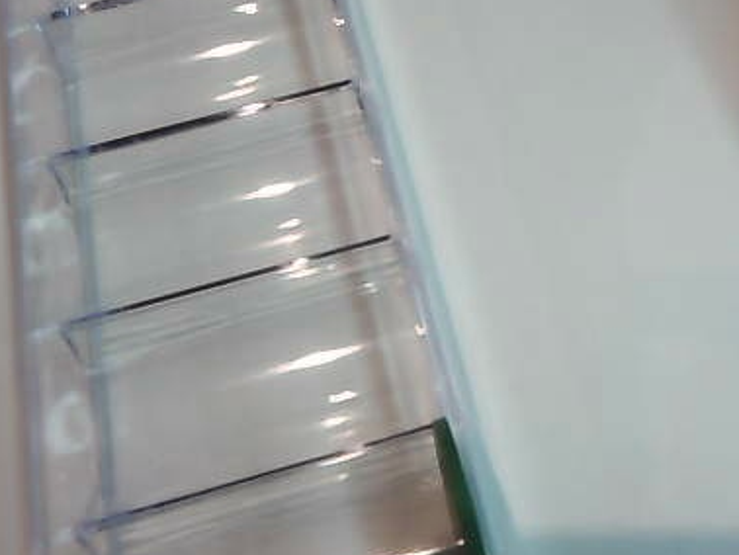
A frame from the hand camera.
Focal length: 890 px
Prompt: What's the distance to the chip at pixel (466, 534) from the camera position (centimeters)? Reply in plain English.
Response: The camera sees the chip at pixel (466, 534) at a depth of 15.6 cm.

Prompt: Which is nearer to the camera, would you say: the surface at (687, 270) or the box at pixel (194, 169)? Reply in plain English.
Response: Out of the surface at (687, 270) and the box at pixel (194, 169), closest to the camera is the surface at (687, 270).

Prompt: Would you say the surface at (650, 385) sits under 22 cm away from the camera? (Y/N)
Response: Y

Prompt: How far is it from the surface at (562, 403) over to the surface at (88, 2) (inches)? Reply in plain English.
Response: As the crow flies, the surface at (562, 403) to the surface at (88, 2) is 6.3 in.

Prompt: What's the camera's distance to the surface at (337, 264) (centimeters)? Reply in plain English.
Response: The camera sees the surface at (337, 264) at a depth of 19.9 cm.

